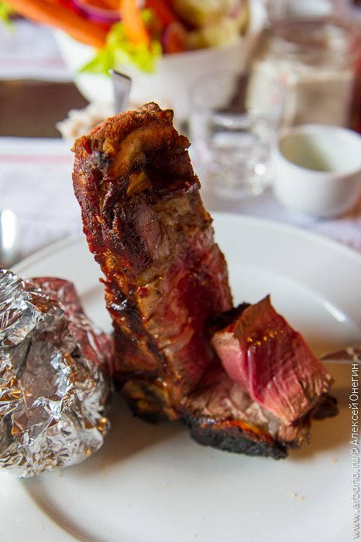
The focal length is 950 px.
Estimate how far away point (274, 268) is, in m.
0.55
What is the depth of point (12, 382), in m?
0.44
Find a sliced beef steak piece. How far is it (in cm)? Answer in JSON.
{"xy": [169, 287], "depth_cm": 45.4}
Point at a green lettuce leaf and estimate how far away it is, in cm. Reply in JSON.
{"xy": [124, 52], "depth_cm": 63.4}
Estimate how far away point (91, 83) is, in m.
0.66
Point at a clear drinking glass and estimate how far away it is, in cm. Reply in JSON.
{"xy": [233, 132], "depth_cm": 65.4}
